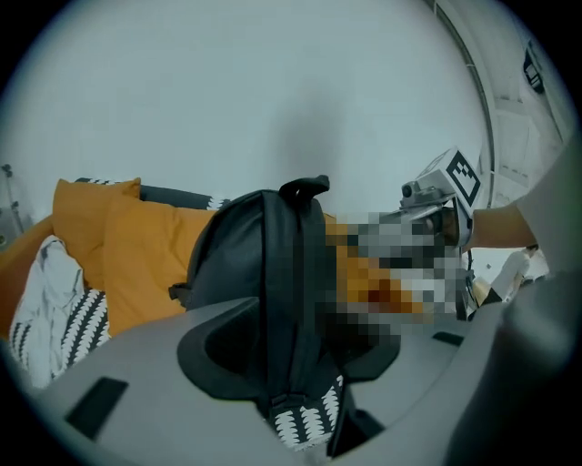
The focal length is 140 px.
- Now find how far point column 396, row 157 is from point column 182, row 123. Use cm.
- 97.8 cm.
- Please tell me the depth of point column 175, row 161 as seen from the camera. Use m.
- 0.385 m.
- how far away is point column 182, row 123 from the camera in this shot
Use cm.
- 33.0 cm.
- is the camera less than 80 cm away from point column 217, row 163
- Yes.
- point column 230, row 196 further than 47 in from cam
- No.
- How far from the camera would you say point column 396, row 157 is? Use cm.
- 57.7 cm.
